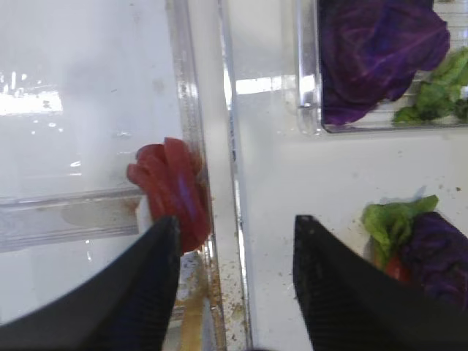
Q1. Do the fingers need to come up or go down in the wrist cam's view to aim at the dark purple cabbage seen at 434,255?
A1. down

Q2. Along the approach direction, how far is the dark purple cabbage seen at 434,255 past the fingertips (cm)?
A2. 11.4

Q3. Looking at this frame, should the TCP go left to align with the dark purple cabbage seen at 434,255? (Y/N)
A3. N

